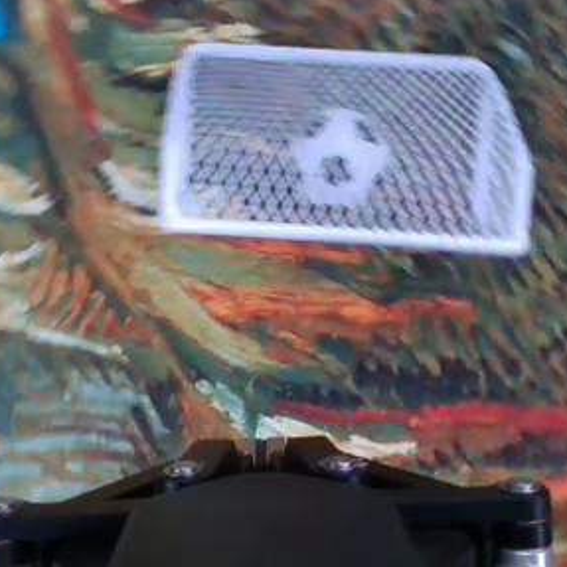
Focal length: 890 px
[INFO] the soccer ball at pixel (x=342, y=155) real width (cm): 3.4
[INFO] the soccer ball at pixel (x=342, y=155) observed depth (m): 0.322
